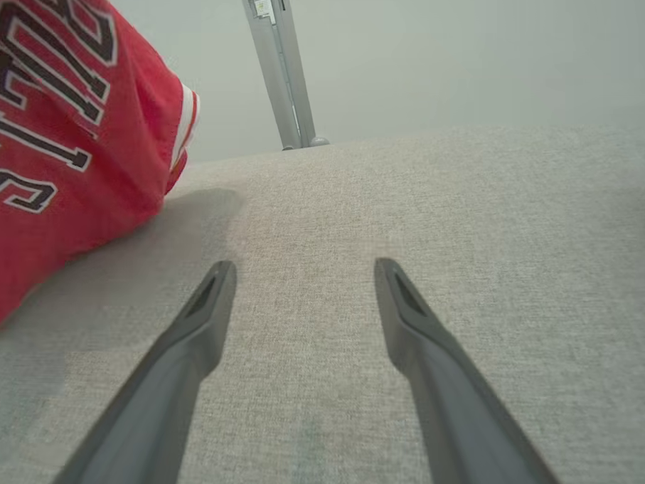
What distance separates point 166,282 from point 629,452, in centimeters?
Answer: ~24.5 cm
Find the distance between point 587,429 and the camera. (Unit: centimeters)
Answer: ~13.4 cm
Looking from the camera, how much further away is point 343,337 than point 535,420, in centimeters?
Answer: ~3.9 cm
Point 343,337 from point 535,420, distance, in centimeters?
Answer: ~8.3 cm
